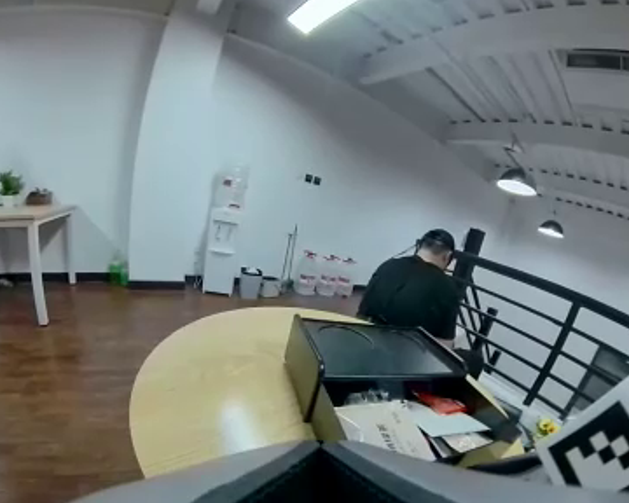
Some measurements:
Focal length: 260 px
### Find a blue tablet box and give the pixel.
I can't find the blue tablet box in this picture.

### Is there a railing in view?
yes

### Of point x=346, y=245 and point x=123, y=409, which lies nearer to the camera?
It looks like point x=123, y=409 is nearer.

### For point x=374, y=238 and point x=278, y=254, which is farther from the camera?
Farther: point x=374, y=238

